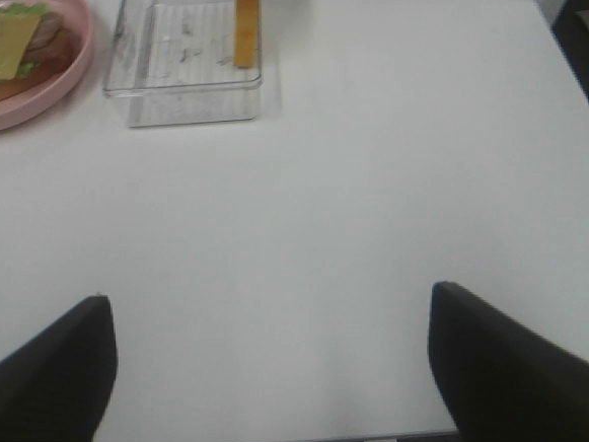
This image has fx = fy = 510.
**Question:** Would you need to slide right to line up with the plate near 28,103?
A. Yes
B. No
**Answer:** B. No

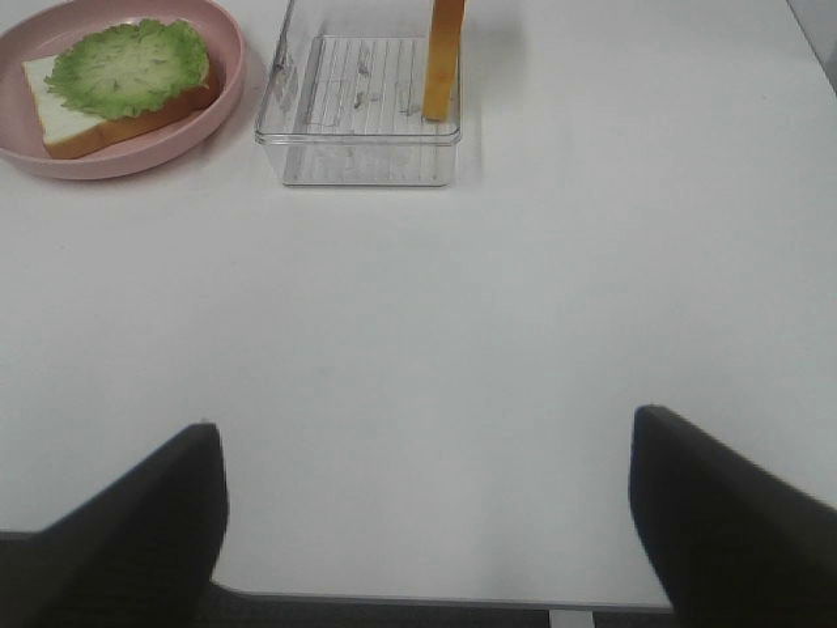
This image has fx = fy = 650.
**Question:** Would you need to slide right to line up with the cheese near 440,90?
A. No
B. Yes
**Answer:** B. Yes

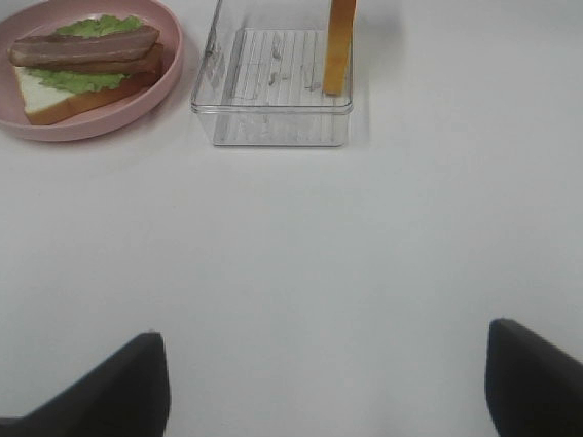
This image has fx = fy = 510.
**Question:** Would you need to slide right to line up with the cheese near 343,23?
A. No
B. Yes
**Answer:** B. Yes

